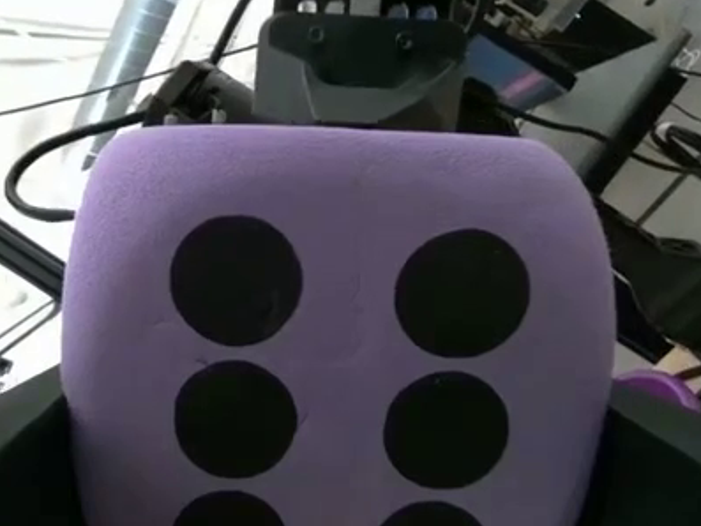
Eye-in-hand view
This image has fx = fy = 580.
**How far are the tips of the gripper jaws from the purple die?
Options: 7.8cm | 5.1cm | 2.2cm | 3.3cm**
3.3cm

